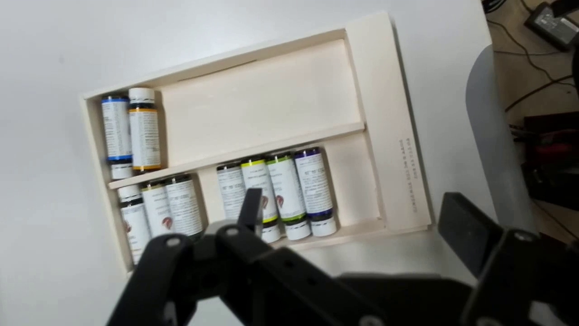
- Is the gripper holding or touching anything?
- It doesn't appear to be holding anything.
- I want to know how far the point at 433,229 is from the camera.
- 30.9 cm
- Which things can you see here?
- There are small labelled bottles, a pale divided tray, a white table, black gripper parts, cables and some dark equipment.
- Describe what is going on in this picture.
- A shallow, pale tray with two long compartments sits on a white table, seen from above. Small bottles with white labels and different coloured bands lie in groups inside it. Dark gripper parts show along the lower edge, and cables and dark equipment are visible on the right, beyond the table.
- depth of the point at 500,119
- 29.5 cm
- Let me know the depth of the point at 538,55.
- 96.0 cm
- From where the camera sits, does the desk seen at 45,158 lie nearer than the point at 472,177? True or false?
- False
